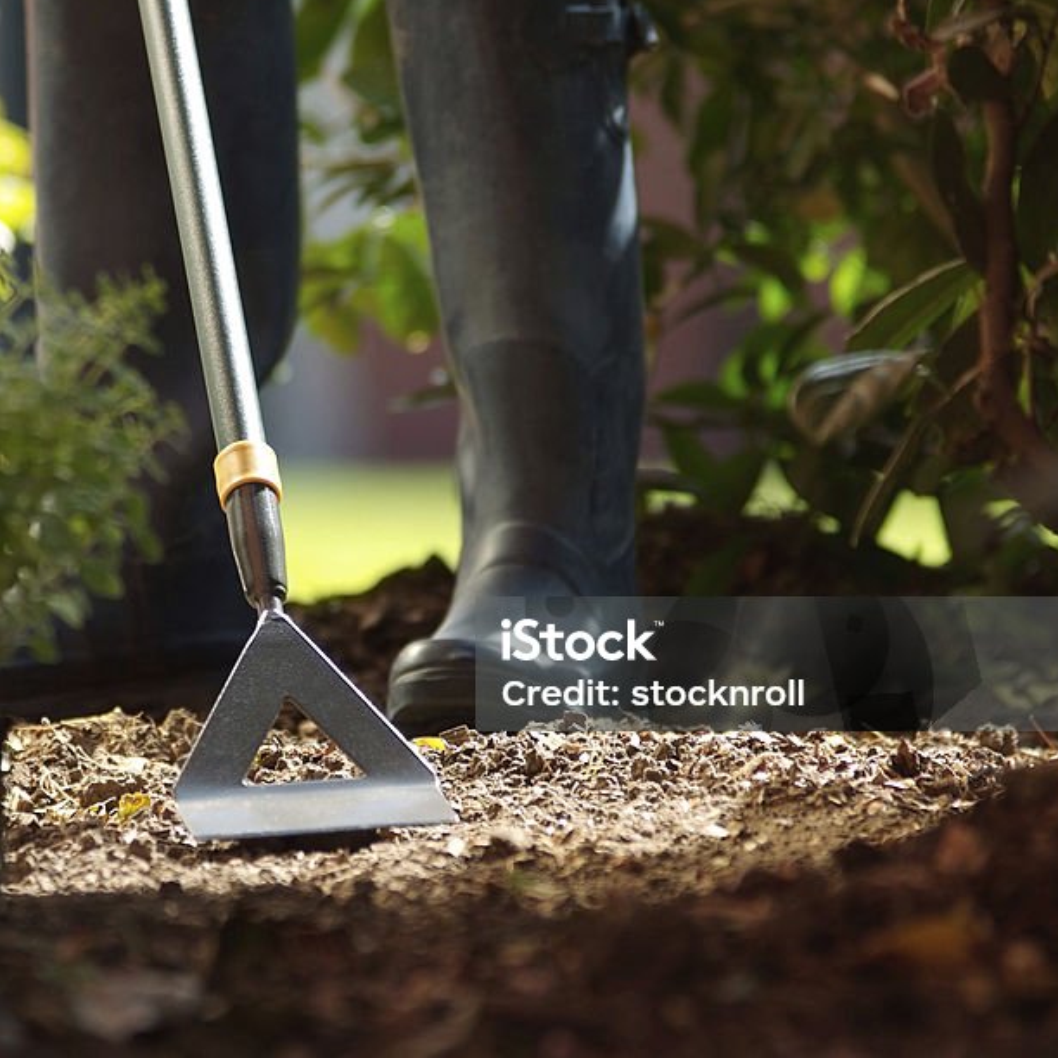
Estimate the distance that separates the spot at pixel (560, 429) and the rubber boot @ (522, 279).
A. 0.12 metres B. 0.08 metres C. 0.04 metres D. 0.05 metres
B
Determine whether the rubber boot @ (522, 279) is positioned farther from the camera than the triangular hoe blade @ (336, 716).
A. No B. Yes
B
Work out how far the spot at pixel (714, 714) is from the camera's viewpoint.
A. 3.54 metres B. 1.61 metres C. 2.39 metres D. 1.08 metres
B
